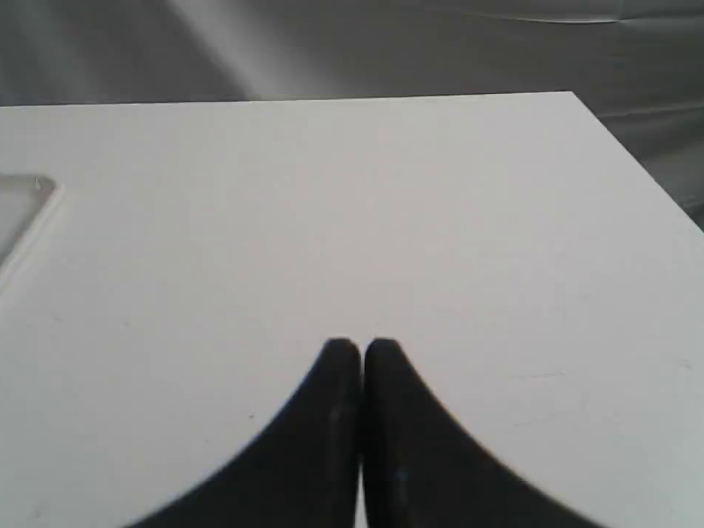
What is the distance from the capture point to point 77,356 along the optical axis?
0.364m

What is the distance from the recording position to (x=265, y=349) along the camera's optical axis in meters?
0.376

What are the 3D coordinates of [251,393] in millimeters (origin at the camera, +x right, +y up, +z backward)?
(-53, -68, -347)

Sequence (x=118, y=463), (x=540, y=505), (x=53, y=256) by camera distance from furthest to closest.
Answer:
(x=53, y=256) > (x=118, y=463) > (x=540, y=505)

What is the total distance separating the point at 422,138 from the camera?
622mm

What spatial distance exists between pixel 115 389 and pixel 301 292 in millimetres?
127

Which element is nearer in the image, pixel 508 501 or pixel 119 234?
pixel 508 501

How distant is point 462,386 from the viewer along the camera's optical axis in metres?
0.360

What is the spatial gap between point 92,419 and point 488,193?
34.7cm

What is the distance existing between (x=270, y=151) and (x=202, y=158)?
0.060 metres

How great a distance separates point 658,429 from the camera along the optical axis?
34.3cm

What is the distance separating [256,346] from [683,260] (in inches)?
12.29

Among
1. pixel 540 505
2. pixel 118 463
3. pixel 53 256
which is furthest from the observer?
pixel 53 256

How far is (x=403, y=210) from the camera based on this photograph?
0.511 meters

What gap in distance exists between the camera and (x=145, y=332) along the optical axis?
38.2cm

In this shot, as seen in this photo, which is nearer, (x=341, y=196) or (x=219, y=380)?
(x=219, y=380)

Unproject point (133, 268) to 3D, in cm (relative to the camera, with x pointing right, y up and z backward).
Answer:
(-14.3, -0.3, -43.1)

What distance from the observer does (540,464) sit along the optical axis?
320 millimetres

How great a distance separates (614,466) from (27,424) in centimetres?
28.5

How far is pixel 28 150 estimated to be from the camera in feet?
1.815

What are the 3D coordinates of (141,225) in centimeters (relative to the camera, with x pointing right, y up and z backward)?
(-15.1, 2.8, -47.4)

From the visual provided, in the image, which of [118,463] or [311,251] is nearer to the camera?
[118,463]

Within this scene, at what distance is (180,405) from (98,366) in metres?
0.055
